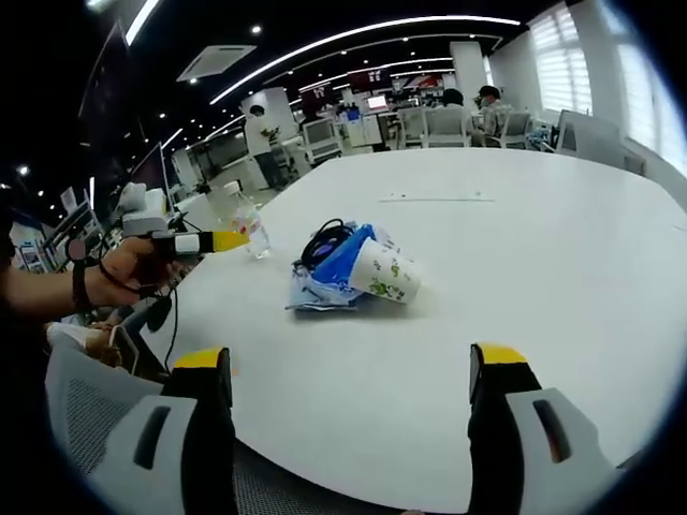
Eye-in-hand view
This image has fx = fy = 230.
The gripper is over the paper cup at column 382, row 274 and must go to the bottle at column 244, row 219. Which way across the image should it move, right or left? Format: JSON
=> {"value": "left"}
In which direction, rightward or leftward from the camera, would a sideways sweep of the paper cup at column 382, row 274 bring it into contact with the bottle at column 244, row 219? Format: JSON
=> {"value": "leftward"}
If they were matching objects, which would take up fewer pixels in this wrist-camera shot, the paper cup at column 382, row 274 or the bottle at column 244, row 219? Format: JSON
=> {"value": "the bottle"}
